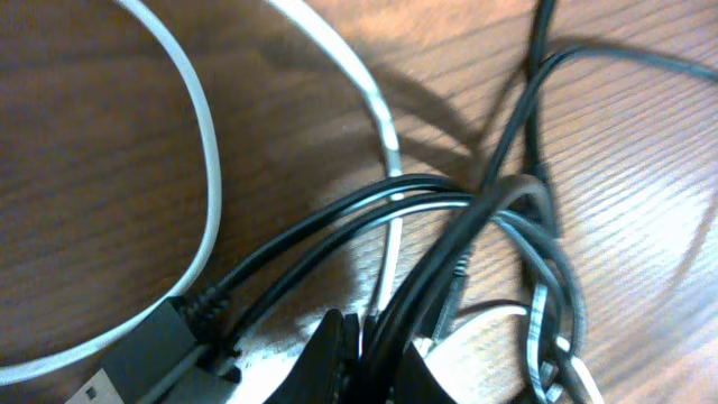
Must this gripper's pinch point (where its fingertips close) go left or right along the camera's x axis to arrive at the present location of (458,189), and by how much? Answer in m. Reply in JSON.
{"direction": "right", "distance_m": 0.030}

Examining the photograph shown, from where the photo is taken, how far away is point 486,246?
0.121m

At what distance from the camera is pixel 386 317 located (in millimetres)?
78

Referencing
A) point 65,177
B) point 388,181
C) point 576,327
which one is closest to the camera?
point 65,177

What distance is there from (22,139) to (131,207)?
0.024 m

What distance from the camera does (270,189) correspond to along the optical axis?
0.310 feet

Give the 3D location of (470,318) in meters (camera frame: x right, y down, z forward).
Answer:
(0.037, 0.039, 0.123)

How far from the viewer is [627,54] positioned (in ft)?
0.434

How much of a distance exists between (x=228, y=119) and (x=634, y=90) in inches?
5.72

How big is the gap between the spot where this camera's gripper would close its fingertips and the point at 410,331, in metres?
0.024

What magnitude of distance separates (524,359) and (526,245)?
4.9 cm

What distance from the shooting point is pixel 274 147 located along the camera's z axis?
9.3cm

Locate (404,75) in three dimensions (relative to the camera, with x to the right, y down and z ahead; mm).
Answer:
(12, -36, 103)

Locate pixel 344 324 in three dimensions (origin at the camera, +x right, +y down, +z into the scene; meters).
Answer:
(-0.004, 0.032, 0.095)

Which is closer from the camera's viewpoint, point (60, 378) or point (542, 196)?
point (60, 378)

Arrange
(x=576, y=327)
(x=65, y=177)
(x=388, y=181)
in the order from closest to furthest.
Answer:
(x=65, y=177)
(x=388, y=181)
(x=576, y=327)

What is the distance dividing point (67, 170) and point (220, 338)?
53mm

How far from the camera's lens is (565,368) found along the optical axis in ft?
0.430

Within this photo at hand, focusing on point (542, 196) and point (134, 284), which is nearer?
point (134, 284)

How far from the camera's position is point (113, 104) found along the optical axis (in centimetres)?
8.0

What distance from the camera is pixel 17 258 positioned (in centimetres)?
7.8

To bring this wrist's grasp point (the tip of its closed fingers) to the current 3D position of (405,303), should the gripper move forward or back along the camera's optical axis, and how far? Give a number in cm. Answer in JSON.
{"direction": "back", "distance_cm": 1.9}

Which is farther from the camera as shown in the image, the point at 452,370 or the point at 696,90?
the point at 696,90

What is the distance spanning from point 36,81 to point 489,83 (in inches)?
4.53

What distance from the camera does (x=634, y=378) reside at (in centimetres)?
15.9

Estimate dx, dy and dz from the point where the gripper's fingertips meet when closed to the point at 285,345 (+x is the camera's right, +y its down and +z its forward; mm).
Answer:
(-20, 6, 6)
